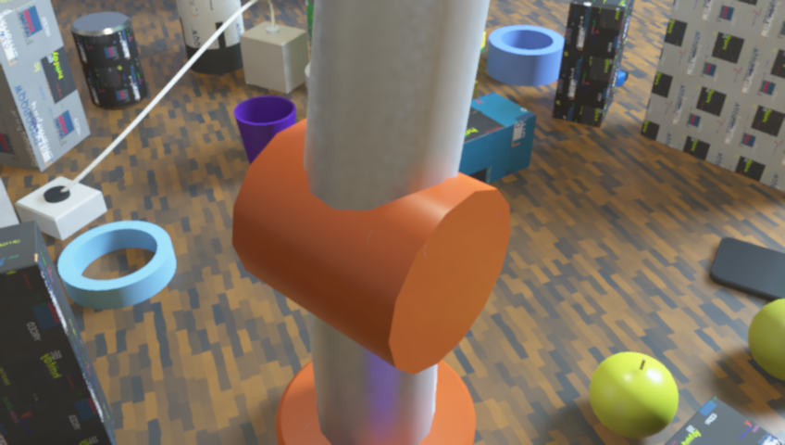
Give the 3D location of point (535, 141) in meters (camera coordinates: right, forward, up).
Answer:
(0.179, 0.851, 0.101)

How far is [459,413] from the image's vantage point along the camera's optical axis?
0.48 m

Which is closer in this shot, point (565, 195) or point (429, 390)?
point (429, 390)

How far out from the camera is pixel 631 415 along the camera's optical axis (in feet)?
1.56

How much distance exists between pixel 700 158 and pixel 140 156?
67.4 cm

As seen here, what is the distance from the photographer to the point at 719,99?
0.77 meters

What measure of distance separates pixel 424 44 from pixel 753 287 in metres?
0.48

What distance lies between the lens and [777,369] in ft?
1.73

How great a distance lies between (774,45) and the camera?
0.71 metres

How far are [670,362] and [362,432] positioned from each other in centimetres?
28.3

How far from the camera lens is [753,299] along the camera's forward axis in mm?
625

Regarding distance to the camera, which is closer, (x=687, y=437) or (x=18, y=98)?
(x=687, y=437)

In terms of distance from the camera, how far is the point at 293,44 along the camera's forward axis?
3.054 ft

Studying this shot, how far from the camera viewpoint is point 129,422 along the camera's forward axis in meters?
0.52

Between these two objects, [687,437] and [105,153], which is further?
[105,153]

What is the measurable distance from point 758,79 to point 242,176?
22.75 inches

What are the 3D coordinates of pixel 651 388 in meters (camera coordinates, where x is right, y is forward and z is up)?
(0.181, 0.475, -0.116)
